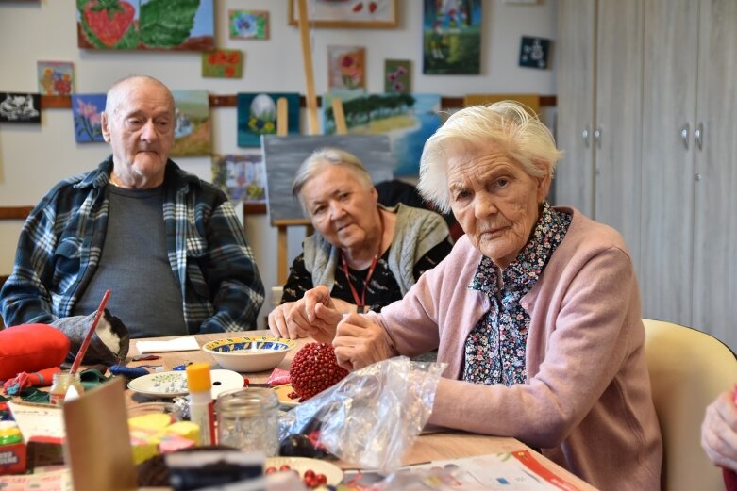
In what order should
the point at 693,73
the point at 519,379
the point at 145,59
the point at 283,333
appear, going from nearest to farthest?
the point at 519,379, the point at 283,333, the point at 693,73, the point at 145,59

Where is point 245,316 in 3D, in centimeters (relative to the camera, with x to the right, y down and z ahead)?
(-40, 23, 261)

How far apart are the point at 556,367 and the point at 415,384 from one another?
266 mm

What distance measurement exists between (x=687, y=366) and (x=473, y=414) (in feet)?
1.53

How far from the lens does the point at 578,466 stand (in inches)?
55.3

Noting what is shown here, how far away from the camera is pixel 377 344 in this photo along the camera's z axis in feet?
5.10

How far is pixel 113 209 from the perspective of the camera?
2684mm

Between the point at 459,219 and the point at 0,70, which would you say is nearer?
the point at 459,219

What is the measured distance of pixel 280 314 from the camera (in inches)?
73.5

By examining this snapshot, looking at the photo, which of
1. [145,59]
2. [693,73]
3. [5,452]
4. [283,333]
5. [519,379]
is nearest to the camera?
[5,452]

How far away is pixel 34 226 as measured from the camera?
2545 millimetres

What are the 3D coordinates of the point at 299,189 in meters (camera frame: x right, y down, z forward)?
(-0.25, -0.20, 2.89)

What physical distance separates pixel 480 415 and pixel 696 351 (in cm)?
46

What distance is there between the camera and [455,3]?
468 centimetres

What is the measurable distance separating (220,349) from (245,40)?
3.04m

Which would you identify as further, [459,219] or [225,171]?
[225,171]

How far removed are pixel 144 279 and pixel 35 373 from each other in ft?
3.34

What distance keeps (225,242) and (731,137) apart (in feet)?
7.11

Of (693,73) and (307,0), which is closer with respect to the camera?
(693,73)

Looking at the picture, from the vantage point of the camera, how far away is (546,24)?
483 cm

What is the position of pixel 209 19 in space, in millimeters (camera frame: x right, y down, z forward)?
(-880, -1250, 4395)

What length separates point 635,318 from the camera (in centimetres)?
141

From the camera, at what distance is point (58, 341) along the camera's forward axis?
5.46 feet
